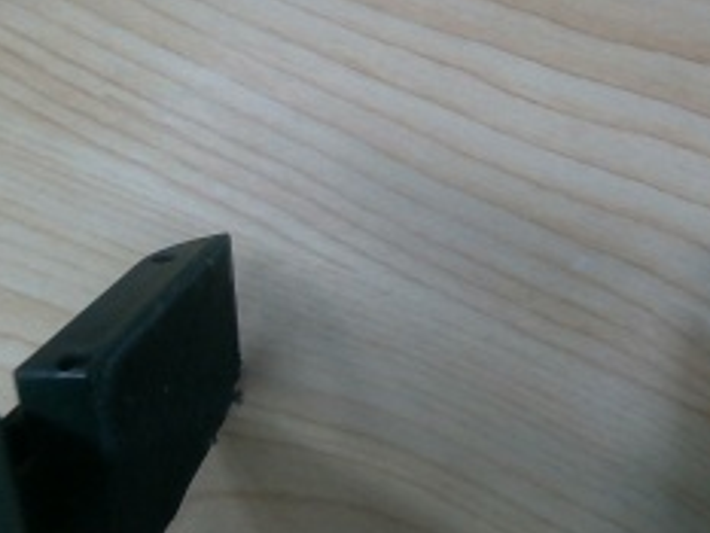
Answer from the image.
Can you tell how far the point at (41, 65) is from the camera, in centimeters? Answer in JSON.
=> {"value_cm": 13.8}
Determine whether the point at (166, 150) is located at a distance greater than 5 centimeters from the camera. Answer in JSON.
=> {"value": true}
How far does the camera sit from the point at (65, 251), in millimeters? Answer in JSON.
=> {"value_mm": 118}
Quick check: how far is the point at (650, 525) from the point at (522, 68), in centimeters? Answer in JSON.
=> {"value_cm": 8.4}
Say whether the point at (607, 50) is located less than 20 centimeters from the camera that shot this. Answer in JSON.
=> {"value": true}
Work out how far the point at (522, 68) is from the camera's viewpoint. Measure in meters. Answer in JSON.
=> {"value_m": 0.126}
